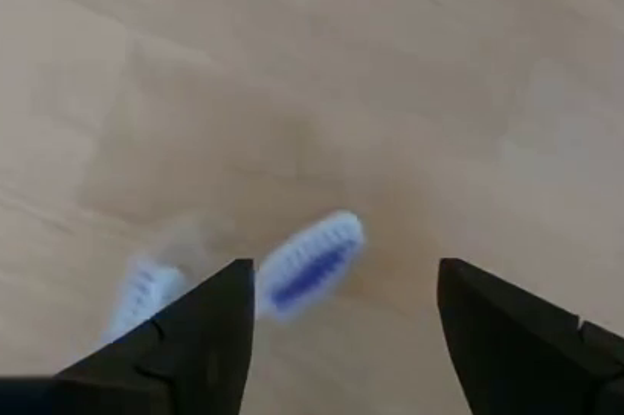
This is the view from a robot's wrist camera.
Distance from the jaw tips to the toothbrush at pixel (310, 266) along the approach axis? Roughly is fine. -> That'd be 2 centimeters.
